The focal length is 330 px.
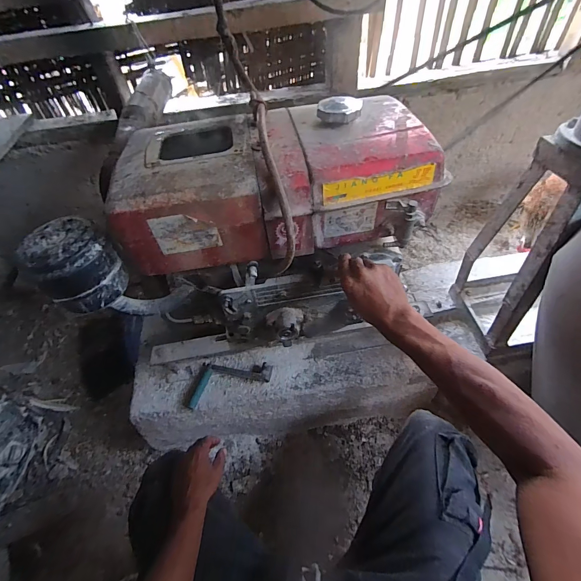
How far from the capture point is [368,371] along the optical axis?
2.592ft

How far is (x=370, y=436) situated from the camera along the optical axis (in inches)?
34.78

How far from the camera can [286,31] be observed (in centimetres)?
93.8

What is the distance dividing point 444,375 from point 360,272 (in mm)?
167

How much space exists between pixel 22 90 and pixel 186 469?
3.800ft

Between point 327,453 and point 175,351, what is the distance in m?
0.473

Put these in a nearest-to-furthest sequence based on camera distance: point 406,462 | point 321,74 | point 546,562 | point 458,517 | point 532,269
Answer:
1. point 546,562
2. point 458,517
3. point 406,462
4. point 532,269
5. point 321,74

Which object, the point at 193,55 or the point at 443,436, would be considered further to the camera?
the point at 193,55

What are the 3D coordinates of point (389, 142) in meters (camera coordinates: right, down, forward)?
(0.137, -0.205, 0.458)

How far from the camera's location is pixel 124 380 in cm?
104.6

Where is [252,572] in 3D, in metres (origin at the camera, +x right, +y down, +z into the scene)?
(-0.058, 0.434, 0.522)

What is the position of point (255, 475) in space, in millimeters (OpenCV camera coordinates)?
(-88, 459, 836)

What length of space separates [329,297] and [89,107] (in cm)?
101.9

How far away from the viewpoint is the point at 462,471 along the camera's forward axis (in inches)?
22.52

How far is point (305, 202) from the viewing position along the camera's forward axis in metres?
0.459

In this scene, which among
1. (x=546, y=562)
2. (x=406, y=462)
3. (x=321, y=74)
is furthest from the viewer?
(x=321, y=74)

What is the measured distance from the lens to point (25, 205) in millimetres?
1119

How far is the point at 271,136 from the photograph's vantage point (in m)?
0.492

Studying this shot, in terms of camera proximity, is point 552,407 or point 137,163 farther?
point 552,407

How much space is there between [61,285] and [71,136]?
0.809m

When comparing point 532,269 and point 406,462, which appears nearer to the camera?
point 406,462

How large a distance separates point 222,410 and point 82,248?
1.564 ft

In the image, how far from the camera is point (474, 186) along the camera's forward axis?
4.399 feet
